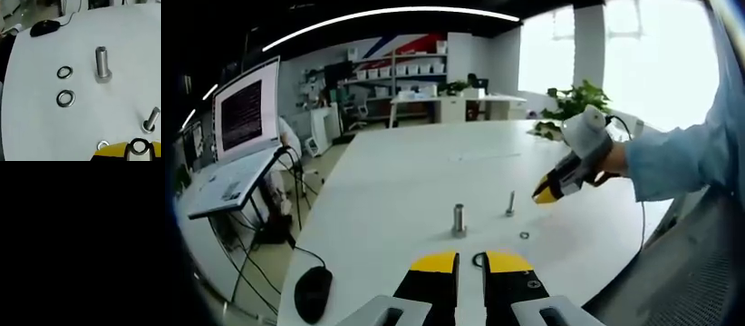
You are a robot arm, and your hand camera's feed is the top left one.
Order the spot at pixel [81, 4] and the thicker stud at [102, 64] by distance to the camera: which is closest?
thicker stud at [102, 64]

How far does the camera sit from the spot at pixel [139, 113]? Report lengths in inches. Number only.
7.6

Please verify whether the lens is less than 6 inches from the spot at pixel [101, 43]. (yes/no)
No.

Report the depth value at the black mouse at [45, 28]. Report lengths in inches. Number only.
16.6

